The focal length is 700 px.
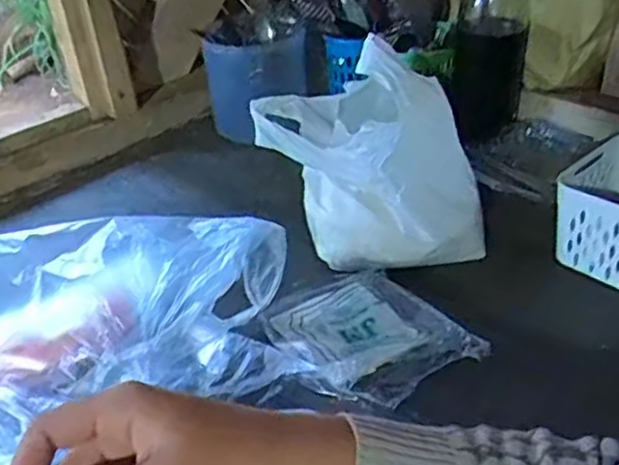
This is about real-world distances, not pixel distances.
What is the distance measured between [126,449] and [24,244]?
34.6 cm

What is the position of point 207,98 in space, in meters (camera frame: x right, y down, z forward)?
(-0.142, -0.186, 0.967)

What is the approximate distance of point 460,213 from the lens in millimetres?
691

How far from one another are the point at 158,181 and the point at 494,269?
435 millimetres

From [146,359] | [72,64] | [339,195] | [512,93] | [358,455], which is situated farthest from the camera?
[512,93]

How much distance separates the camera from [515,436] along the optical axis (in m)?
0.383

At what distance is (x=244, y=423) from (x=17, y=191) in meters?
0.676

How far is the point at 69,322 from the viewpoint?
1.891 ft

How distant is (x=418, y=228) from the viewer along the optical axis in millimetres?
665

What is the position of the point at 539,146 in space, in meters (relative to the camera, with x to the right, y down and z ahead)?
(0.313, -0.117, 0.946)

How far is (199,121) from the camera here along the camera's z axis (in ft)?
3.231

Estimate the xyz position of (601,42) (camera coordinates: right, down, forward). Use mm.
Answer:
(391, -255, 930)

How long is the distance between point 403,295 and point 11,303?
34.2cm

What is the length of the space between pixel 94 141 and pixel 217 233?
0.394m

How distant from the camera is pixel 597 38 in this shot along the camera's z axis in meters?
0.929

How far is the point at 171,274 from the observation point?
58.6 centimetres

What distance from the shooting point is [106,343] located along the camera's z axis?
551mm

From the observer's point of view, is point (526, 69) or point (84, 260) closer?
point (84, 260)

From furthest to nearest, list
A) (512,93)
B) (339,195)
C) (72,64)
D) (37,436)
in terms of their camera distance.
1. (512,93)
2. (72,64)
3. (339,195)
4. (37,436)

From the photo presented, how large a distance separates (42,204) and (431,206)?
0.522 m

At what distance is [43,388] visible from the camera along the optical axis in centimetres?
53.7

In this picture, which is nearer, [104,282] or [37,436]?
[37,436]

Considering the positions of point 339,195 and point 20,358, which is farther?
point 339,195
